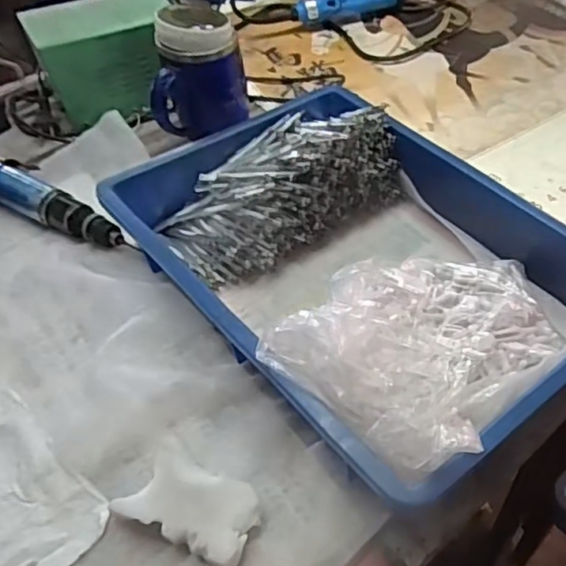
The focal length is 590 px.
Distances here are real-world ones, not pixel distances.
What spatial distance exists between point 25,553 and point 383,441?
0.861 ft

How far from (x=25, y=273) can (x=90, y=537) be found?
0.297 meters

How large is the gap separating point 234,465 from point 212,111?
421 millimetres

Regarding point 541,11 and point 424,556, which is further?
point 541,11

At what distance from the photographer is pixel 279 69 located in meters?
0.848

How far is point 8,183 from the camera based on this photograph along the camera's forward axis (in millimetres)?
667

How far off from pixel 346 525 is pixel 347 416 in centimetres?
8.3

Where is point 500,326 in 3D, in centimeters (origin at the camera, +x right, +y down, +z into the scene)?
(17.9, 3.6, 45.1)

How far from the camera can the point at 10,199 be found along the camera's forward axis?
26.68 inches

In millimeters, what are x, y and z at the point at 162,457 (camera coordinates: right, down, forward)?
(-84, 132, 444)

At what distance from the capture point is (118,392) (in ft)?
1.649

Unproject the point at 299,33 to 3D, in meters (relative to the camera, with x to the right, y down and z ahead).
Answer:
(0.038, -0.348, 0.912)

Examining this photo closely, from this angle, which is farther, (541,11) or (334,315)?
(541,11)

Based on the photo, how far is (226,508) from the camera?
403 millimetres

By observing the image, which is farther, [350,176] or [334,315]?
[350,176]

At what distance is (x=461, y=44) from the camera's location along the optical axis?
86.6 centimetres

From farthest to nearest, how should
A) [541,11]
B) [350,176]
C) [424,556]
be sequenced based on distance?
1. [541,11]
2. [350,176]
3. [424,556]

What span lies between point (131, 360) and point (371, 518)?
24.5 cm

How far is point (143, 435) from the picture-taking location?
1.572 feet

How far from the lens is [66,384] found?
0.524m

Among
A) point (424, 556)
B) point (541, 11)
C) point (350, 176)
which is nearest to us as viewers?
point (424, 556)

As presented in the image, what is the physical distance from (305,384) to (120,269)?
278 millimetres

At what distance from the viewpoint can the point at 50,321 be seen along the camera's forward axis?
1.921 feet
